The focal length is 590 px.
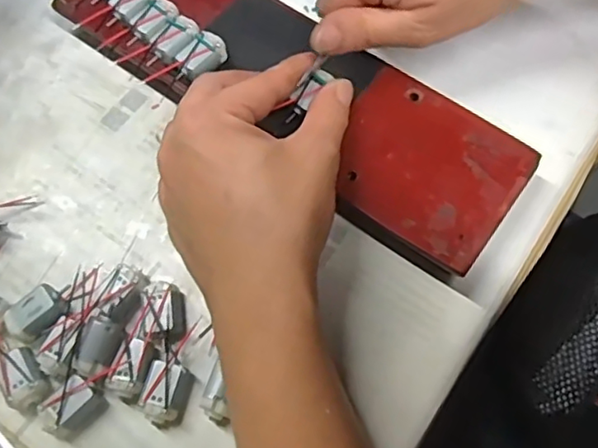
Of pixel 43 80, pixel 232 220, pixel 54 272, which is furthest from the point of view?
pixel 43 80

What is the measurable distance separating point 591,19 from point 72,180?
1.102ft

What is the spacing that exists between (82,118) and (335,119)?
0.542ft

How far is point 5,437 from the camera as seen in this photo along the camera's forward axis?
295 mm

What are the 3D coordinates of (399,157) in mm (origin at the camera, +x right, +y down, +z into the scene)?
(54, -36, 315)

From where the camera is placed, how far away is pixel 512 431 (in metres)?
0.39

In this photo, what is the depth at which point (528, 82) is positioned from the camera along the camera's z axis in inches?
14.06

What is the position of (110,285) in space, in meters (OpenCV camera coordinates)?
(-0.096, 0.031, 0.305)

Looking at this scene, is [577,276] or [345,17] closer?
[345,17]

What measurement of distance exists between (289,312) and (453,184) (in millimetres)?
125

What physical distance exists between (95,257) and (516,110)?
0.26 metres

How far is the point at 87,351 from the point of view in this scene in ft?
0.93

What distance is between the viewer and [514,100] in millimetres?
352

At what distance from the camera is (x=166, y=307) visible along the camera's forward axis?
29.8 cm

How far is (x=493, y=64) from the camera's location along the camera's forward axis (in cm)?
36.2

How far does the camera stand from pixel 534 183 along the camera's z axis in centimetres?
33.4

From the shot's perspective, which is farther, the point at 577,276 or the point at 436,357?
the point at 577,276

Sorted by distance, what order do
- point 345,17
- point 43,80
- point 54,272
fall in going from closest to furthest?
point 345,17
point 54,272
point 43,80

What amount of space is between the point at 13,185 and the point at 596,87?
0.35 m

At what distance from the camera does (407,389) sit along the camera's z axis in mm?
298

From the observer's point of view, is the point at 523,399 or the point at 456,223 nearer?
the point at 456,223

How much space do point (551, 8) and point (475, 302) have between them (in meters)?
0.20

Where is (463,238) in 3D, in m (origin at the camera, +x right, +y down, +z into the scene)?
(0.082, 0.007, 0.297)
